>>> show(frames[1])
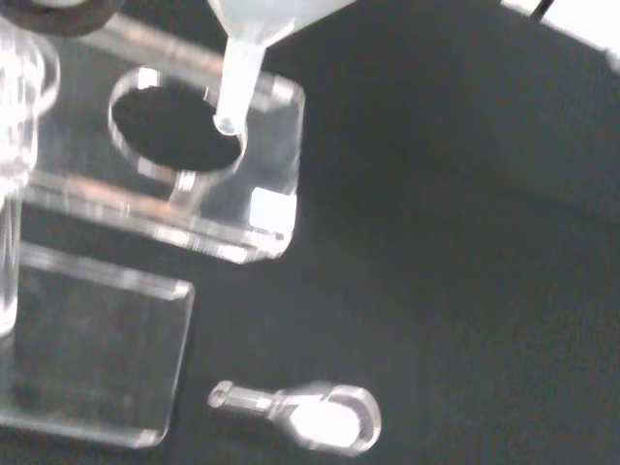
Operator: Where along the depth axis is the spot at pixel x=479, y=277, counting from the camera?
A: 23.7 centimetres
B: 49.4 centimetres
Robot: B
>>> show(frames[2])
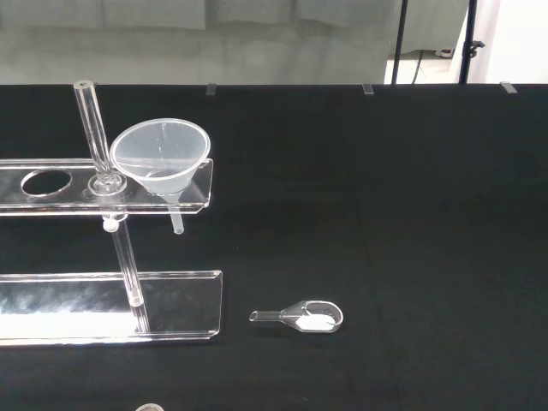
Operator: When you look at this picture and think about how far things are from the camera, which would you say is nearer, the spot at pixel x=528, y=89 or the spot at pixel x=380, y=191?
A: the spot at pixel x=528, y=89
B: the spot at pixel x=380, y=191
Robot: B
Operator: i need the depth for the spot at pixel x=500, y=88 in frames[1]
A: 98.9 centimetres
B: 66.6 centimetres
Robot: B
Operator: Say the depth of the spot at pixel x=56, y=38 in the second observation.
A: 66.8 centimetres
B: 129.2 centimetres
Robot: B
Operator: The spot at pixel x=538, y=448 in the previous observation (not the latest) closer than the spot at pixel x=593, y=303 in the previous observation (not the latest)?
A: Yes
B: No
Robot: A
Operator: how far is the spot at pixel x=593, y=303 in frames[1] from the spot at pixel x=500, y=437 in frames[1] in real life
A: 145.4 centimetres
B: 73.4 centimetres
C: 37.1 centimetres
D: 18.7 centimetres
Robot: D
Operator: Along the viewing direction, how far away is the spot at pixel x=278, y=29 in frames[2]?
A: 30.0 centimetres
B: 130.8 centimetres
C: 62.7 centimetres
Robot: B
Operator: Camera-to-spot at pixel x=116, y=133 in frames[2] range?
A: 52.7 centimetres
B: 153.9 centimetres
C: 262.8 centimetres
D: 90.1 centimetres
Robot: D
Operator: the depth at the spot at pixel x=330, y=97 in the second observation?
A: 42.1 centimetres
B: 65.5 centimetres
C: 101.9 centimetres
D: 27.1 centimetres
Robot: C
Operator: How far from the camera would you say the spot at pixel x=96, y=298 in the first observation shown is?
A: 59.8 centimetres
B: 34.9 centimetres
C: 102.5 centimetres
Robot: B
